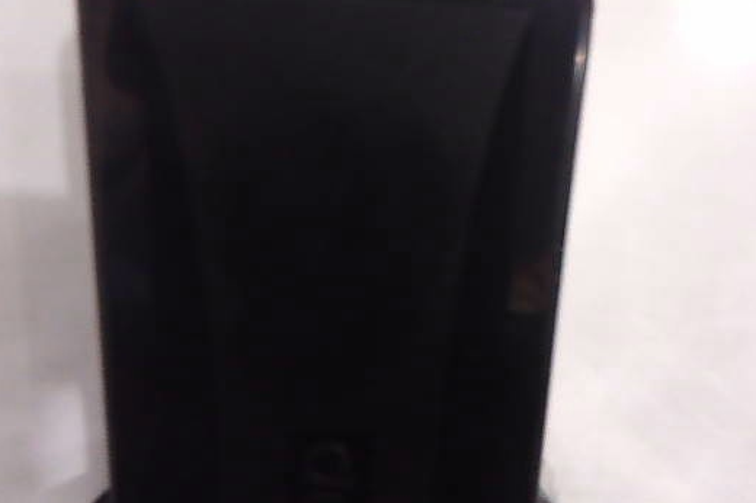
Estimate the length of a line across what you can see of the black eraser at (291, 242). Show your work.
True size ~ 4.9 cm
Edges: (93, 242), (564, 242)
Apparent size = 564 - 93 = 471 px
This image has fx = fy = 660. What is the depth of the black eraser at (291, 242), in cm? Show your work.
Distance from the camera = focal length * true size / apparent size = 660 * 4.9 / 471 = 6.9 cm
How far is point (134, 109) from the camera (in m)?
0.065
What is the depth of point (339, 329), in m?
0.072
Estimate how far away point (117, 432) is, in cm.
7.2
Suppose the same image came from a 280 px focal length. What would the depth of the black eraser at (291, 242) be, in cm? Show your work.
Distance from the camera = focal length * true size / apparent size = 280 * 4.9 / 471 = 2.9 cm
